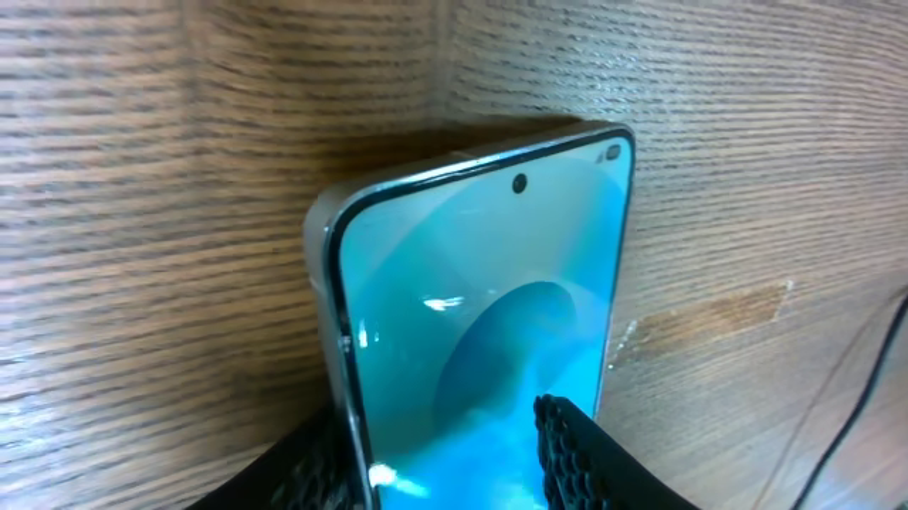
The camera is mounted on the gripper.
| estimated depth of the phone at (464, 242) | 0.076 m |
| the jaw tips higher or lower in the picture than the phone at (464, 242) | lower |
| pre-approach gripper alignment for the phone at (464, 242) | 0.003 m right, 0.041 m up |
